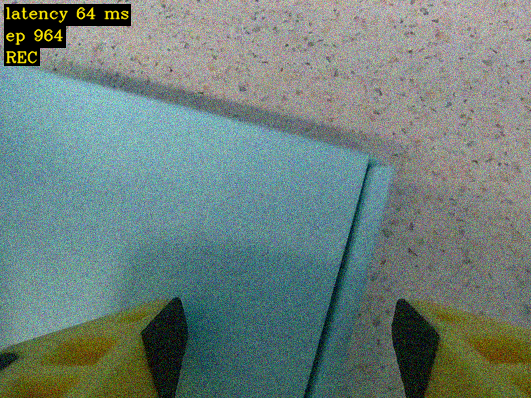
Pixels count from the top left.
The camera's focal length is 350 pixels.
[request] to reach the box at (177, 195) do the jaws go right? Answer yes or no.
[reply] no
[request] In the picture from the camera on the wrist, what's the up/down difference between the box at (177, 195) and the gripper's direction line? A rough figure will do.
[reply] 23 mm up in the wrist view.
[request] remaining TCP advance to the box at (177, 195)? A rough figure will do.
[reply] 27 mm in the pointing direction.
